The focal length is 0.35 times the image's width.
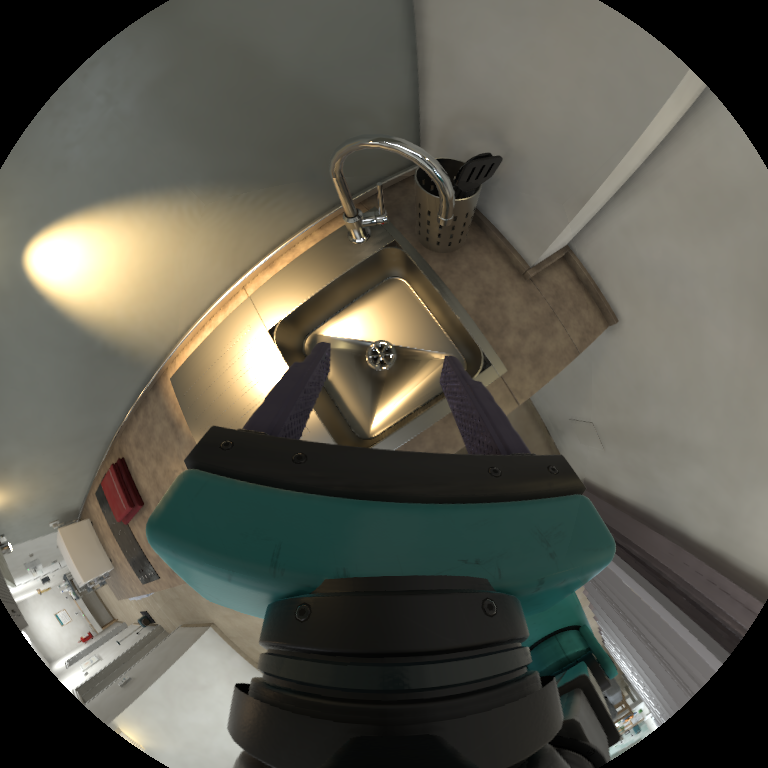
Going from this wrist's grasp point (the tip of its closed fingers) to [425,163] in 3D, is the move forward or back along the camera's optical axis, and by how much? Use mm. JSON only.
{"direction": "forward", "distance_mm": 44}

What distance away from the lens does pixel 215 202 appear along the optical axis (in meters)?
0.326

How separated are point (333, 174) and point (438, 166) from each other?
0.584 feet

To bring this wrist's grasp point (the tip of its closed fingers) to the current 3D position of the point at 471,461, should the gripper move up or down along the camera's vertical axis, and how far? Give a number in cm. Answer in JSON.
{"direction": "down", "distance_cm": 4.1}

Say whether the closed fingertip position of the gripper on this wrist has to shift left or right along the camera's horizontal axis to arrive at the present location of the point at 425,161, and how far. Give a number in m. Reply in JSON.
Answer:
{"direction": "right", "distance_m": 0.050}

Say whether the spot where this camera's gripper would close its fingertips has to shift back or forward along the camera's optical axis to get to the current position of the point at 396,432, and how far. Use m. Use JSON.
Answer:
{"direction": "forward", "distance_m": 0.308}

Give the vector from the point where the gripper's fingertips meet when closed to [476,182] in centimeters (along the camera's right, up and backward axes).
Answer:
(14.0, 29.2, -9.9)

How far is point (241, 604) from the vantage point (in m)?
0.047

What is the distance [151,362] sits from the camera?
0.542 metres

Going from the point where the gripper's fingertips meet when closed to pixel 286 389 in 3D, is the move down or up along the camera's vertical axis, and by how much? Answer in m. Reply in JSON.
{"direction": "down", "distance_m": 0.019}

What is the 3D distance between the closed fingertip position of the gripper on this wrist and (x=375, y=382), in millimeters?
475

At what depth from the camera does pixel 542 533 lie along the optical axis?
0.051m

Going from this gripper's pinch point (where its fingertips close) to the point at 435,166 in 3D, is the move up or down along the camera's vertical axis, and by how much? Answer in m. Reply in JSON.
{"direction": "up", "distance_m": 0.261}

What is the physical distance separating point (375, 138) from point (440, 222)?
0.176 meters

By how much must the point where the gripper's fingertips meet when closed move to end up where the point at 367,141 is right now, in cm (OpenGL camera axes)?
(-2.3, 29.5, -3.2)

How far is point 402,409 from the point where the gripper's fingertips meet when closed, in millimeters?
474

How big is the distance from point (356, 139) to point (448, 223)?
19.7 cm

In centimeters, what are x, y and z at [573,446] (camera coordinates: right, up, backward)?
(91.6, -30.2, -103.0)

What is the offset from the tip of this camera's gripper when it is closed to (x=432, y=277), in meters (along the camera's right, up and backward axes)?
(0.099, 0.206, -0.310)

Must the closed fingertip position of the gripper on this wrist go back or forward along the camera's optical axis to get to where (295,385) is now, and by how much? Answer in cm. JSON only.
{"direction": "back", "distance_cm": 7.7}
